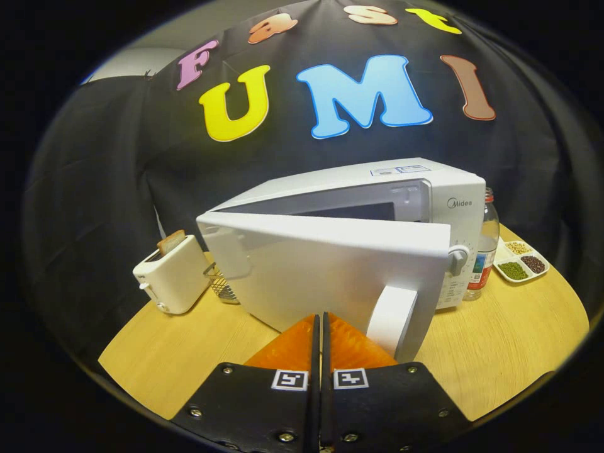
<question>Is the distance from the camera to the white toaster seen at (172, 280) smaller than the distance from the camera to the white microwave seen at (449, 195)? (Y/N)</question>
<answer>N</answer>
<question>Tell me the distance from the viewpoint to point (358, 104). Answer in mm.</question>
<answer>Seen from the camera, point (358, 104) lies at a depth of 468 mm.</answer>
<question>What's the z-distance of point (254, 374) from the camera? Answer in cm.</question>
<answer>In camera coordinates, point (254, 374) has a depth of 6.2 cm.</answer>
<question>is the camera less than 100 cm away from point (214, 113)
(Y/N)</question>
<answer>Y</answer>
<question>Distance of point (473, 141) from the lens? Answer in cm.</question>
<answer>Measured from the camera, point (473, 141) is 38.7 cm away.</answer>
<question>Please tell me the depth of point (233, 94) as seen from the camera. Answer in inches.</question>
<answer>Point (233, 94) has a depth from the camera of 22.0 in.</answer>
